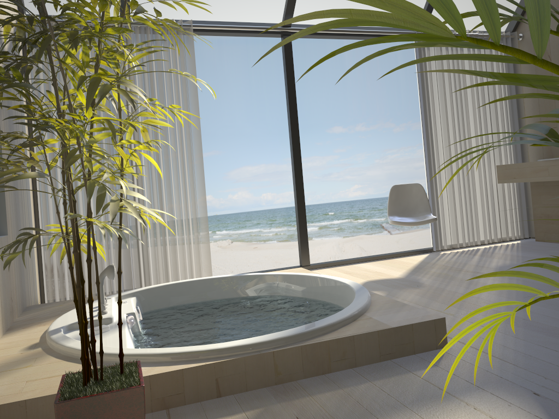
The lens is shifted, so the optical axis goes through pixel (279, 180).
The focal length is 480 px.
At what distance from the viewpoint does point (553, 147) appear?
464 centimetres

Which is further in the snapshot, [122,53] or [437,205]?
[437,205]

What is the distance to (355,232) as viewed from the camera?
14.9m

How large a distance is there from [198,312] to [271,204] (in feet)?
38.5

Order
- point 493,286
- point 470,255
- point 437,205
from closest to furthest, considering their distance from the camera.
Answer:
point 493,286 < point 470,255 < point 437,205

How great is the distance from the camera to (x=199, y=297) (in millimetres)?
3200

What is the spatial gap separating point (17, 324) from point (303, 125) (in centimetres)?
1272

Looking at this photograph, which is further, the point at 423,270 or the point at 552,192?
the point at 552,192

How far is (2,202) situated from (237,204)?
1187 centimetres

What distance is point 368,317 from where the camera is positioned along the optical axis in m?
2.10

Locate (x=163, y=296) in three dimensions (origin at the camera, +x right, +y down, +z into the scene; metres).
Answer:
(-0.75, 0.75, 3.11)

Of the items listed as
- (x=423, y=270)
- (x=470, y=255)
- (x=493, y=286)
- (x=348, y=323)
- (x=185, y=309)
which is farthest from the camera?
(x=470, y=255)

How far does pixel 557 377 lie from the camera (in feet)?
5.39

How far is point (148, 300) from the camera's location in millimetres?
3057

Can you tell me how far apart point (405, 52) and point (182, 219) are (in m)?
12.9

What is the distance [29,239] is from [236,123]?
11499 millimetres

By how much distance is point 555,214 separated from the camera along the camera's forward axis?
4.51 meters

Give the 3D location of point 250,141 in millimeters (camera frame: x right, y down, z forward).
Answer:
(-865, -1176, 14583)

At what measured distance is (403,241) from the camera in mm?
14856

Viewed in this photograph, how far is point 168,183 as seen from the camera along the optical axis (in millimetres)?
3709

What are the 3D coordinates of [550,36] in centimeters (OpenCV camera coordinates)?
(257, -137, 458)

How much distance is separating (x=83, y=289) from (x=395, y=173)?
14279 millimetres

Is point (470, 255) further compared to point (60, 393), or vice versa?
point (470, 255)
